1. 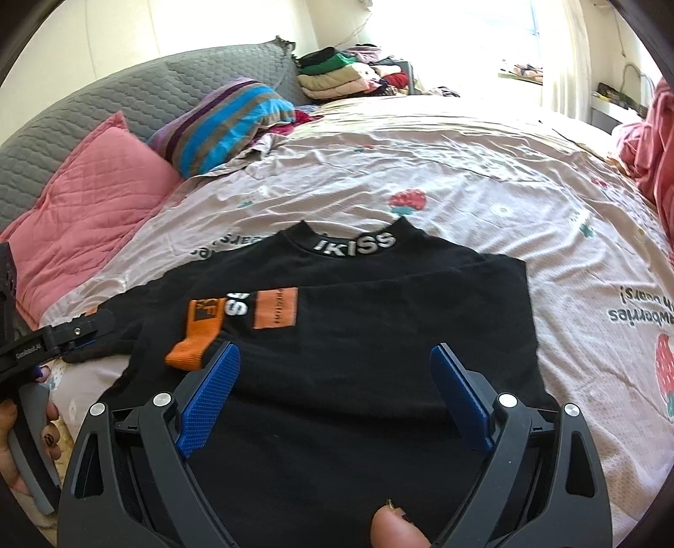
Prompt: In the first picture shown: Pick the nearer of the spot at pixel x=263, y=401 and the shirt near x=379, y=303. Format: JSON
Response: {"value": "spot at pixel x=263, y=401"}

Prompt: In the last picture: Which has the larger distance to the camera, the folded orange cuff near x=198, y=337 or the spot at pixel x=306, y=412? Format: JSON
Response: {"value": "folded orange cuff near x=198, y=337"}

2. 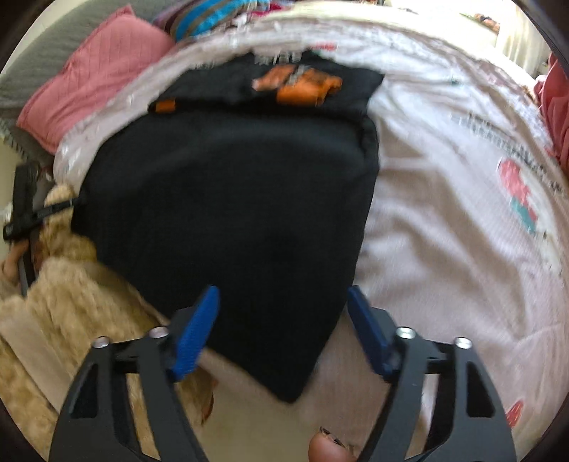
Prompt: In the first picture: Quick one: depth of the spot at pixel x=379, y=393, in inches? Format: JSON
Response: {"value_in": 6.5}

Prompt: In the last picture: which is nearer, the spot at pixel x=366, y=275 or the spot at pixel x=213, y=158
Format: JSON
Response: {"value": "spot at pixel x=366, y=275"}

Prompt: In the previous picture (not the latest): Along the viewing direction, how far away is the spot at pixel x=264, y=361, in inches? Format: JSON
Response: {"value_in": 7.6}

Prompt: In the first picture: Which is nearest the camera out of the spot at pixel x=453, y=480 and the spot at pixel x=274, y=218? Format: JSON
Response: {"value": "spot at pixel x=453, y=480"}

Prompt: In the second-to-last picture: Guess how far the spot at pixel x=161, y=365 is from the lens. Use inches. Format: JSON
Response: {"value_in": 8.1}

